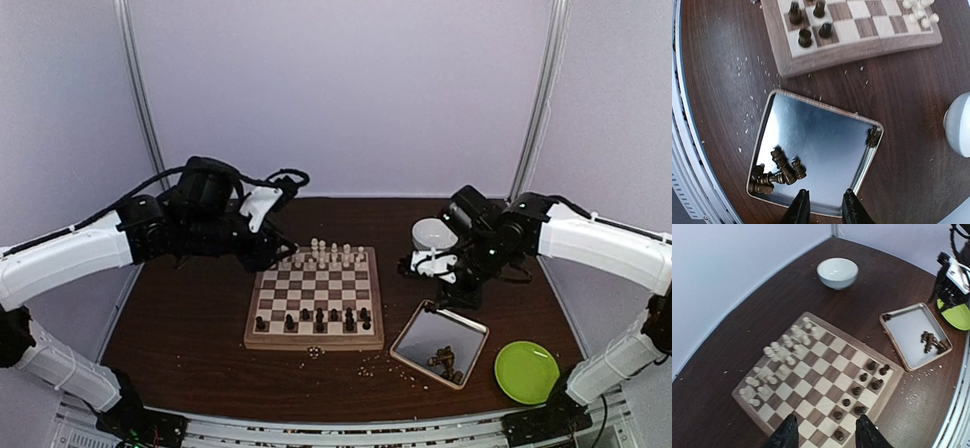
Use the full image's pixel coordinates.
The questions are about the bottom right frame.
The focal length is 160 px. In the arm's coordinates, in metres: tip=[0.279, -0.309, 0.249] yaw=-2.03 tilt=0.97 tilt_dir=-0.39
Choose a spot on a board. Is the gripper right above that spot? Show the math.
Board: pixel (895, 385)
Where the gripper would land: (837, 424)
Offset right in the picture ~ 0.124 m
Offset up in the picture ~ 0.074 m
Picture right, in the arm's axes = (cos(yaw), sin(yaw)) = (cos(-2.03), sin(-2.03)) = (-0.443, -0.896)
Picture up, in the arm's axes = (-sin(yaw), cos(yaw)) = (0.896, -0.443)
Move = offset right * picture right + offset up * picture up = 0.124 * (-0.443, -0.896) + 0.074 * (0.896, -0.443) = (0.011, -0.144) m
Goal = tip + move = (0.279, -0.309) + (0.011, -0.144) = (0.290, -0.453) m
Length of the move = sqrt(0.011**2 + (-0.144)**2) = 0.144 m
Lined up (within 0.02 m)? 0.144 >= 0.02, so no
